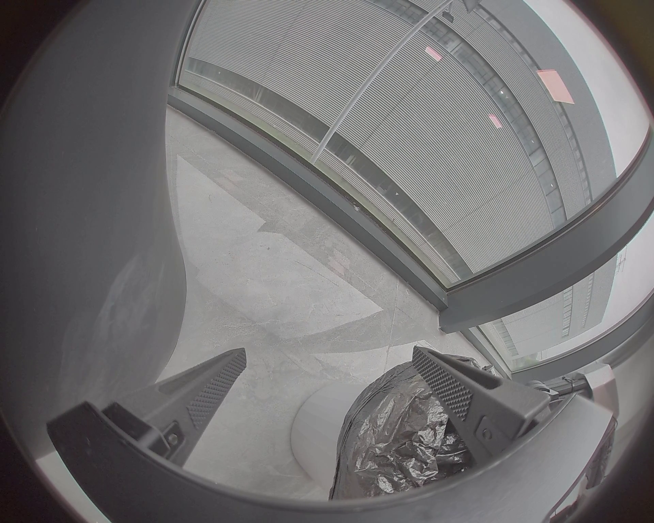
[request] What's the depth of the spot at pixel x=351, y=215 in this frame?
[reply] 47.8 centimeters
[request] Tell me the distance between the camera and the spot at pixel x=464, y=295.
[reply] 51.9 centimeters
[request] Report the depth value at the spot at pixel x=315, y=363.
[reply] 30.1 centimeters
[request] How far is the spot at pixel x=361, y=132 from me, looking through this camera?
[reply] 38.6 centimeters
